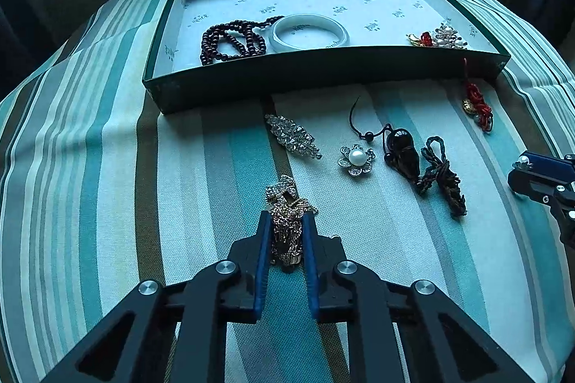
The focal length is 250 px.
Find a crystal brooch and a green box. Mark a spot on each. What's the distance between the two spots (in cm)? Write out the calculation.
Crystal brooch: at (294, 135), depth ≈ 14.7 cm
Green box: at (320, 74), depth ≈ 16.3 cm
Gap across the image ≈ 4.8 cm
Depth gap = 16.3 - 14.7 = 1.6 cm
Straight-line distance = √(gap across the image² + depth gap²) = √(4.8² + 1.6²) = 5.1 cm
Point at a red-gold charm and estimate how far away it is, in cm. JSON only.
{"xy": [426, 39], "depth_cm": 19.9}
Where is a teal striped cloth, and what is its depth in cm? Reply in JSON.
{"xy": [104, 180], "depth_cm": 14.0}
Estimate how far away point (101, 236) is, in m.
0.121
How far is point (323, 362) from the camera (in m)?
0.093
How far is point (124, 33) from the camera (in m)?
0.228
